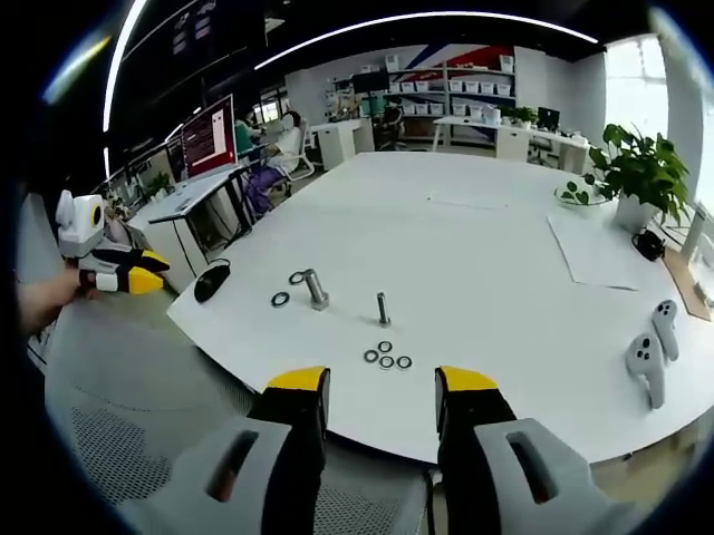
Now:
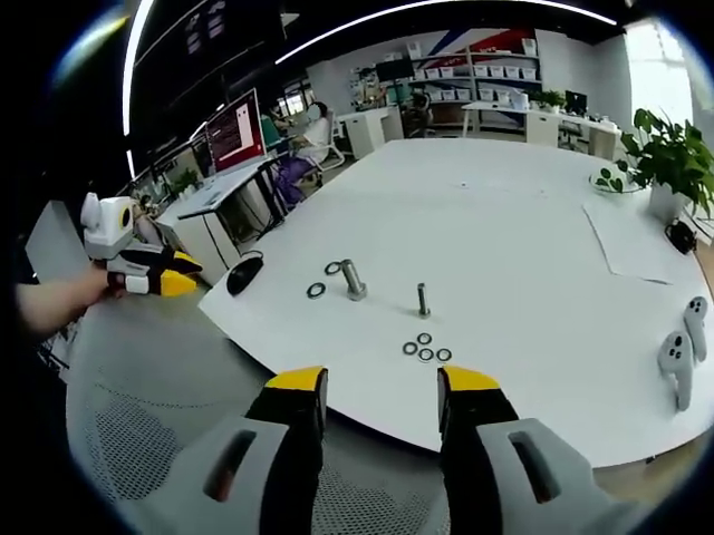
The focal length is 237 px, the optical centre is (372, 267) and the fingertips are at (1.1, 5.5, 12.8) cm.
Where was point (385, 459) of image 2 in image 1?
[356, 466]
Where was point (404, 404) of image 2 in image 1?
[370, 409]
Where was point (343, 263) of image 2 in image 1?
[306, 273]
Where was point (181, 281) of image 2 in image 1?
[148, 278]
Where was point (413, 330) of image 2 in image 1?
[373, 338]
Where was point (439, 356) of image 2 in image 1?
[400, 363]
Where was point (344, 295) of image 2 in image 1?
[307, 305]
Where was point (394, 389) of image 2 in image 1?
[357, 396]
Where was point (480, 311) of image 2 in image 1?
[440, 319]
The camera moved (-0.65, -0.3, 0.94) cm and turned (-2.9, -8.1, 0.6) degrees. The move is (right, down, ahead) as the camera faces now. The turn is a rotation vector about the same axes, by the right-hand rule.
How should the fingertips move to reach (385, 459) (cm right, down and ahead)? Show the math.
In image 1: (356, 466)
Lens distortion: too large to triangulate
Depth ≈ 19.1 cm
Right of the camera ≈ 1.4 cm
Down from the camera ≈ 20.7 cm
From the fingertips = (right, down, depth) - fingertips = (1.4, 20.7, 19.1) - (1.1, 5.5, 12.8) = (0.3, 15.2, 6.3) cm
If I closed now, would that point be between the fingertips? no
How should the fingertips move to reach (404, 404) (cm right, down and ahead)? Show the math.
In image 1: (370, 409)
Lens distortion: too large to triangulate
Depth ≈ 23.2 cm
Right of the camera ≈ 3.6 cm
Down from the camera ≈ 15.4 cm
From the fingertips = (right, down, depth) - fingertips = (3.6, 15.4, 23.2) - (1.1, 5.5, 12.8) = (2.5, 9.9, 10.4) cm
If I closed now, would that point be between the fingertips? no
